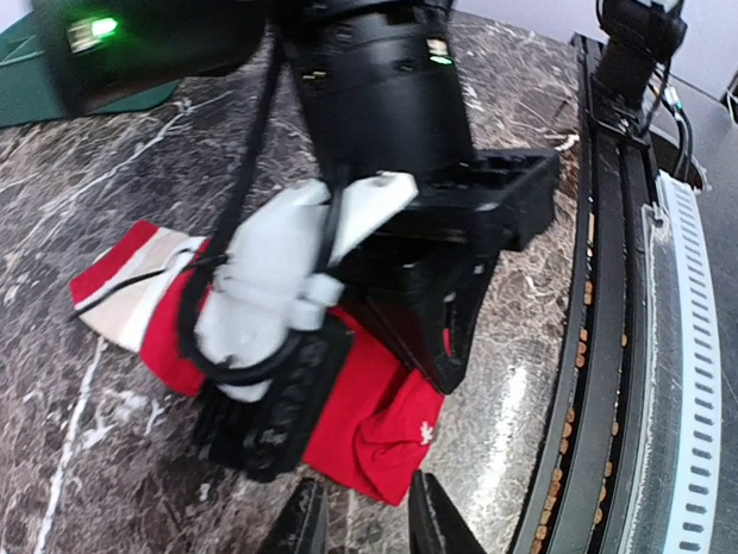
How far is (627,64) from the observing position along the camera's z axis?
0.32 metres

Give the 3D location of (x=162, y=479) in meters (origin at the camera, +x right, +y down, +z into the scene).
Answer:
(-0.095, 0.094, 0.158)

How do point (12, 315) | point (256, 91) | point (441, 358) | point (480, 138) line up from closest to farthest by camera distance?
1. point (441, 358)
2. point (12, 315)
3. point (480, 138)
4. point (256, 91)

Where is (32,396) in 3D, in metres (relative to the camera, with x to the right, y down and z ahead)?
(-0.189, 0.068, 0.169)

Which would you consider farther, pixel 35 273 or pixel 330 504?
pixel 35 273

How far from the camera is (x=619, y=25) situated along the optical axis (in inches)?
11.51

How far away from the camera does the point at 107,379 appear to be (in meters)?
0.18

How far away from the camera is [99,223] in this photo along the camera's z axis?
241 millimetres

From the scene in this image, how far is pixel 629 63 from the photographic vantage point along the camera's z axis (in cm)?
32.3

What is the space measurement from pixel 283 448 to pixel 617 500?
17.4 cm

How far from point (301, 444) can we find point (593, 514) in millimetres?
156

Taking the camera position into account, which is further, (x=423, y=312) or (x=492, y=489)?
(x=492, y=489)

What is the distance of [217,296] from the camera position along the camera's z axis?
0.362 ft

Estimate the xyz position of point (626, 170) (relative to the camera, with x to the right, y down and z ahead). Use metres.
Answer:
(0.230, -0.094, 0.307)

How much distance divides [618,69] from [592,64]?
10.3 centimetres

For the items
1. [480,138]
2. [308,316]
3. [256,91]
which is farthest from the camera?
[256,91]

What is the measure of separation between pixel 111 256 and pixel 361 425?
7.01 inches

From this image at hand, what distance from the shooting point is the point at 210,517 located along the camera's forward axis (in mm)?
151

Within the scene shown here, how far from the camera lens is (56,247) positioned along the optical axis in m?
0.23

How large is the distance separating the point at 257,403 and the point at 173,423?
11.0cm

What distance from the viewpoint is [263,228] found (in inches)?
4.44

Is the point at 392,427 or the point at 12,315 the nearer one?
the point at 392,427

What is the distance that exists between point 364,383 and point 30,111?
42.7 centimetres
